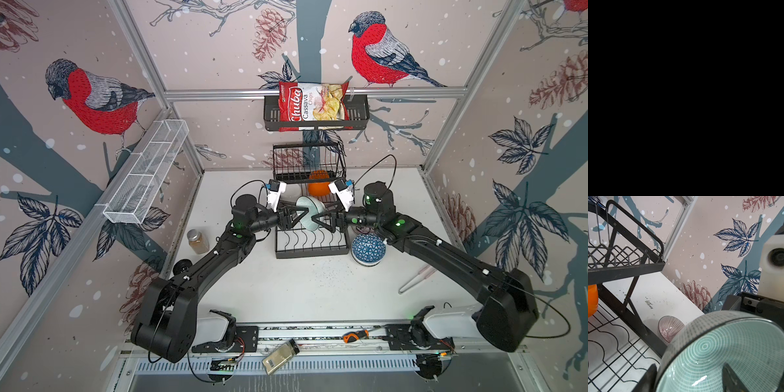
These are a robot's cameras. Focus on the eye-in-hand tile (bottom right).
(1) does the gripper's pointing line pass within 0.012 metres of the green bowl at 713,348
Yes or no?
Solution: no
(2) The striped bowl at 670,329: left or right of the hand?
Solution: Should be left.
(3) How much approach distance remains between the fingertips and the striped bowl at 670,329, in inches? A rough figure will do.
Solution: I'd say 12 inches.
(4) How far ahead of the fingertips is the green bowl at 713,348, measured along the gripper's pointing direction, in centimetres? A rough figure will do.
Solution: 2 centimetres in the pointing direction.
